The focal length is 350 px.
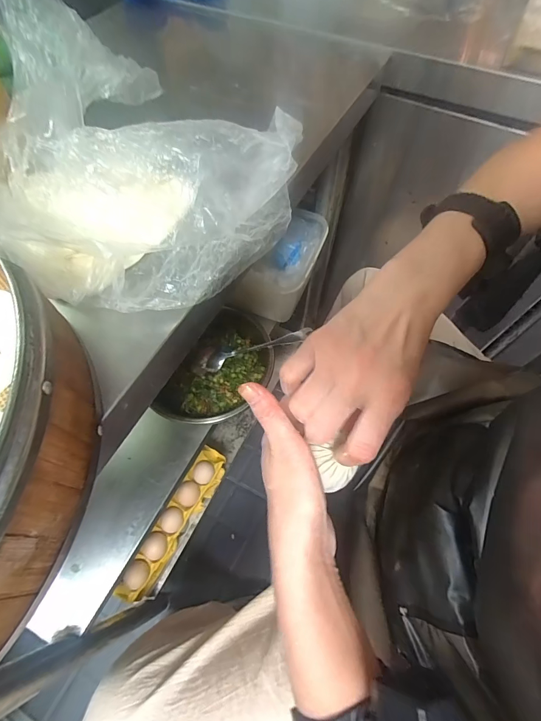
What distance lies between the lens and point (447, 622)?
0.28 meters

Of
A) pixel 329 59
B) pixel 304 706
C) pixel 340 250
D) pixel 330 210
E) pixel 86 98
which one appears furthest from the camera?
pixel 340 250

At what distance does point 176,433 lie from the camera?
1.769 ft

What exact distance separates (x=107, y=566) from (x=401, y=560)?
36.8cm

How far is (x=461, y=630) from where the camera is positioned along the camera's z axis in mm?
270

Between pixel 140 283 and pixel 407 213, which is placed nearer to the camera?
pixel 140 283

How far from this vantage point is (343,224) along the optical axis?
0.84m

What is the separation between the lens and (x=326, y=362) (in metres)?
0.23

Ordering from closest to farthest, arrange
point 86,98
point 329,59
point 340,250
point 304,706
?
1. point 304,706
2. point 86,98
3. point 329,59
4. point 340,250

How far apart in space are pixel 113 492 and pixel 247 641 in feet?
0.81

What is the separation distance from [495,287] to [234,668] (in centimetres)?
43.5

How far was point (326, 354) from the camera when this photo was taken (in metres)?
0.23

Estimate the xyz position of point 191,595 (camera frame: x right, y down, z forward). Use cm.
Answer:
(-17.5, 51.8, 76.1)

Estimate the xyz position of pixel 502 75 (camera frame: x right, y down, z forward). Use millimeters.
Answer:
(271, -334, 404)

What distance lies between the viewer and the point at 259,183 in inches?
9.22

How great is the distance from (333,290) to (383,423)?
79.5 centimetres

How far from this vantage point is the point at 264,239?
0.821ft

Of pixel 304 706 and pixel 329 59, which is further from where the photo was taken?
pixel 329 59

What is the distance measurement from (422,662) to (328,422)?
9.89 inches

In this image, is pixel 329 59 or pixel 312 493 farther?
pixel 329 59

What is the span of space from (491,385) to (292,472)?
1.106 feet

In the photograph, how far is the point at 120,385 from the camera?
0.26 metres

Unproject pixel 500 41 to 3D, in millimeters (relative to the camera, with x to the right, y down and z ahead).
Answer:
(300, -416, 450)
